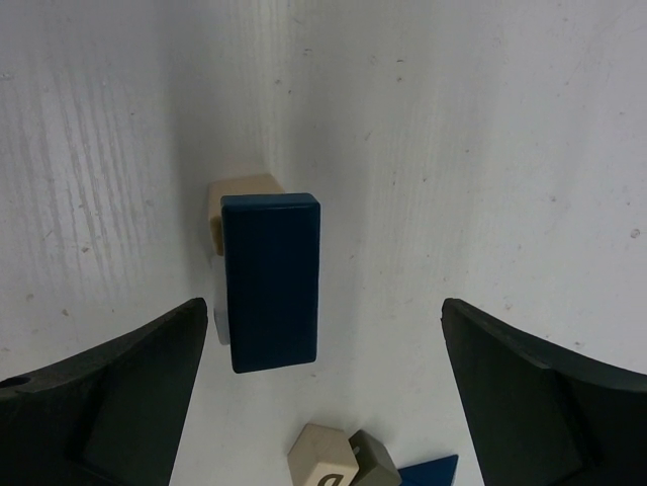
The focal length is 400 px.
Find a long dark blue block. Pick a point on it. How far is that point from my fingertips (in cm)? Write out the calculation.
Where the fingertips would meet: at (327, 297), depth ≈ 14.9 cm
Long dark blue block: at (274, 305), depth ≈ 13.0 cm
Ahead = object depth − fingertip depth = 13.0 − 14.9 = -1.9 cm
Right of the fingertips ≈ -1.7 cm
Down from the fingertips ≈ 0.0 cm
Distance = √(ahead² + right² + down²) = √((-1.9)² + (-1.7)² + 0.0²) = 2.5 cm
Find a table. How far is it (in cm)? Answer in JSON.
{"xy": [485, 152], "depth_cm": 21.1}
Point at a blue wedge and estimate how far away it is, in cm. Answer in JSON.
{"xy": [430, 471], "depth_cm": 28.7}
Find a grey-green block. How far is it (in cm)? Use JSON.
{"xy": [373, 461], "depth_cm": 24.2}
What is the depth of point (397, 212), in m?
0.210
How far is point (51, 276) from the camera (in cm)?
17.4
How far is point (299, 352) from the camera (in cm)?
13.9
